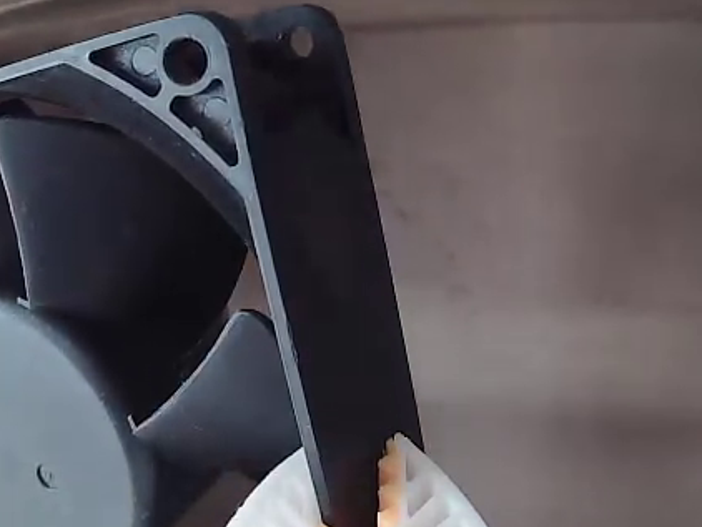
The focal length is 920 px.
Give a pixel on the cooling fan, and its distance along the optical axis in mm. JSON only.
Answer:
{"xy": [24, 396], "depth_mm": 138}

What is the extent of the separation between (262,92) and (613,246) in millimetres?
101

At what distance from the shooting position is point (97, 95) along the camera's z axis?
122mm

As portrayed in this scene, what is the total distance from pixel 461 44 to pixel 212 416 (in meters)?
0.105

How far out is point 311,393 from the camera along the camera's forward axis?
122 millimetres

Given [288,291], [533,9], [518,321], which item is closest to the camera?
[288,291]

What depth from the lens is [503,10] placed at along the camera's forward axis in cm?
18.2

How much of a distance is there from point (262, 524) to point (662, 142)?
11.7cm

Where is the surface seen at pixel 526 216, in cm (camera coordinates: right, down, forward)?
(3.8, -1.0, 19.8)

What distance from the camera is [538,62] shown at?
19.1cm

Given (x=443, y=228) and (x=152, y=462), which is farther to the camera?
(x=443, y=228)

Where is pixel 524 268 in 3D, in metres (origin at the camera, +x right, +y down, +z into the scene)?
(0.038, 0.001, 0.200)

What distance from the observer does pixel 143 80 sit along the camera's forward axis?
0.118m

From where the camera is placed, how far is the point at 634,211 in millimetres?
188

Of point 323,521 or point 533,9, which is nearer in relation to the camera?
point 323,521

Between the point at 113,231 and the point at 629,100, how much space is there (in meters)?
0.111

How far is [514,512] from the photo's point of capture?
0.209 m

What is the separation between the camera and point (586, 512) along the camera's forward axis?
0.662ft
